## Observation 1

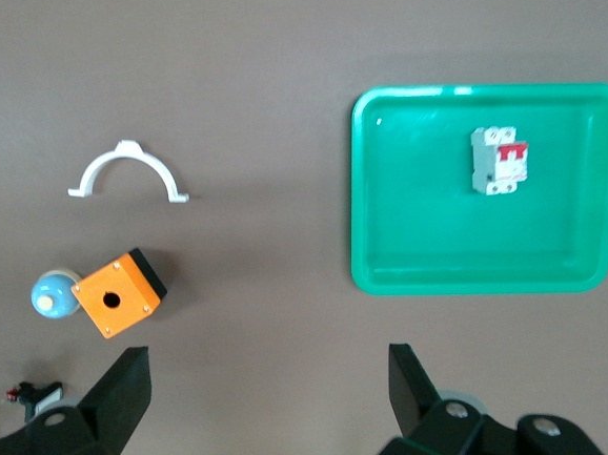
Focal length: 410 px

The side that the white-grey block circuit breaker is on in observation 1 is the right.
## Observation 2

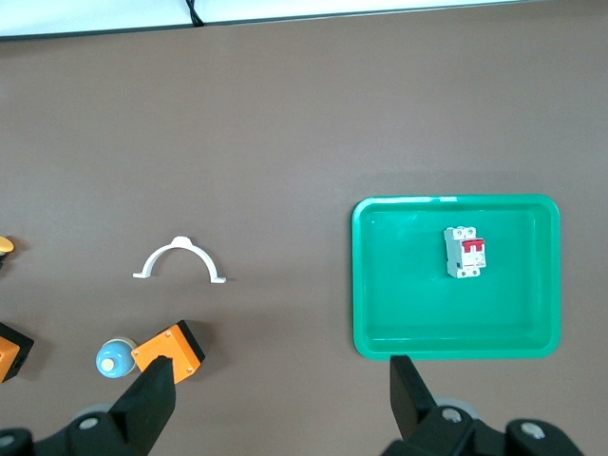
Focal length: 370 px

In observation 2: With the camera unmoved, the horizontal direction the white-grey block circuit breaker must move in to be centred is left.
